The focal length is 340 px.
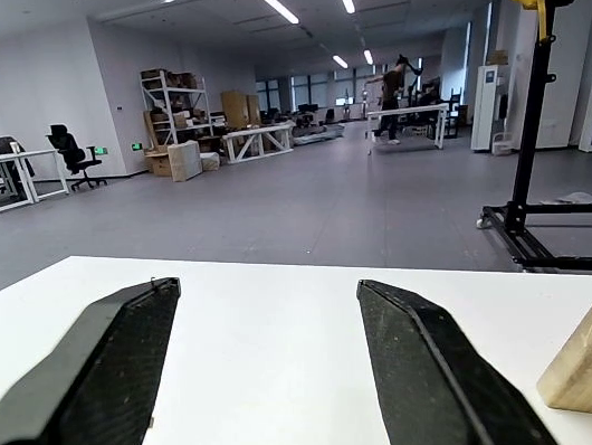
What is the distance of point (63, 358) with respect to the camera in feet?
0.18

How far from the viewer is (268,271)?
413mm

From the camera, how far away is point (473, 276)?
358 mm

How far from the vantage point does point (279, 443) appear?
0.620 feet

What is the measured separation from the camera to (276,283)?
382mm

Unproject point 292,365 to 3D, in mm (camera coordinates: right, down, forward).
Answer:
(-3, 110, 252)

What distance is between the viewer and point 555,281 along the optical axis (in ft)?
1.11

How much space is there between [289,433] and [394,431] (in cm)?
15.0

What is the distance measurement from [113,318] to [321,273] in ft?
1.12

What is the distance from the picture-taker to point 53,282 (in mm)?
444

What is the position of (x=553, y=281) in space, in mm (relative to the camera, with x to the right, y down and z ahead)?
(248, 58, 339)

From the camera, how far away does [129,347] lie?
0.213 feet

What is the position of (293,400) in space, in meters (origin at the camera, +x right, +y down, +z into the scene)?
(-0.002, 0.121, 0.219)

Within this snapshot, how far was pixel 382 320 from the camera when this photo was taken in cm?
8.2
